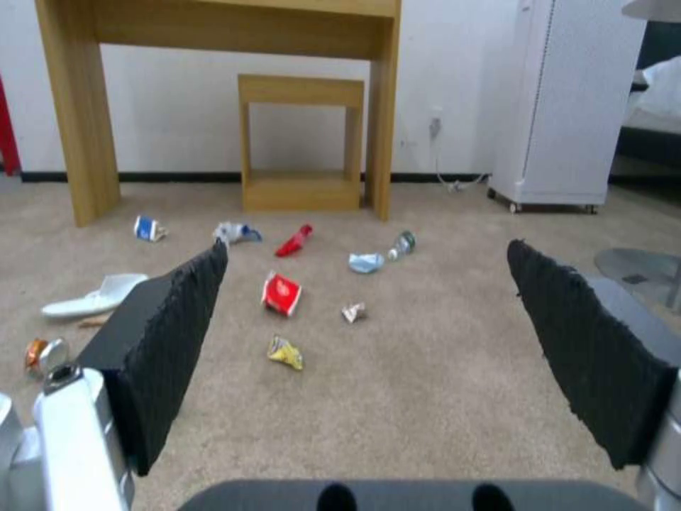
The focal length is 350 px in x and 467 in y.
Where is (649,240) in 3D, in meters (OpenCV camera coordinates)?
(1.492, -0.048, 1.616)

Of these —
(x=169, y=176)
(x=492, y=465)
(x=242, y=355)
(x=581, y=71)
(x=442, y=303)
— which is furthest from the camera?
(x=169, y=176)

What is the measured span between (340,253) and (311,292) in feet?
0.91

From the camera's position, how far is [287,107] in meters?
2.01

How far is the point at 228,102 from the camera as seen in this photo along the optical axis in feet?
6.43

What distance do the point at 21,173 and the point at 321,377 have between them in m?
2.23

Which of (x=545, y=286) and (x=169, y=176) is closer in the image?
(x=545, y=286)

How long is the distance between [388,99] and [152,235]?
1.06m

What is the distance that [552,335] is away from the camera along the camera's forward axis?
9.8cm

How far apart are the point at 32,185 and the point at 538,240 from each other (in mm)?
2618

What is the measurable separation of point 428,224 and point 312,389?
1.07 m

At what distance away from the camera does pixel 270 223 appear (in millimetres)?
1551

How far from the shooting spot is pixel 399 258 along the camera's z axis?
1313 mm

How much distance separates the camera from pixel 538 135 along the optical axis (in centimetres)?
170.2

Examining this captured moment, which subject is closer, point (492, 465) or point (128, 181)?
point (492, 465)

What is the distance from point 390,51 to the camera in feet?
4.74

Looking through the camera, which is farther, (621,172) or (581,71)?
(621,172)

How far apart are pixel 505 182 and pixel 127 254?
1.84 meters

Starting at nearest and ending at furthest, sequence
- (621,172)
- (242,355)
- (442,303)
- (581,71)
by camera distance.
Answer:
(242,355) → (442,303) → (581,71) → (621,172)

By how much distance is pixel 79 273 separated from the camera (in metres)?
1.10

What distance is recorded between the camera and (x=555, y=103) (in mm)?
1665

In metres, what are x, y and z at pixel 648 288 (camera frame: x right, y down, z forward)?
(1.087, 0.091, 1.182)

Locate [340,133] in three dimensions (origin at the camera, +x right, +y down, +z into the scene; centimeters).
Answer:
(-0.2, -56.1, 210.0)
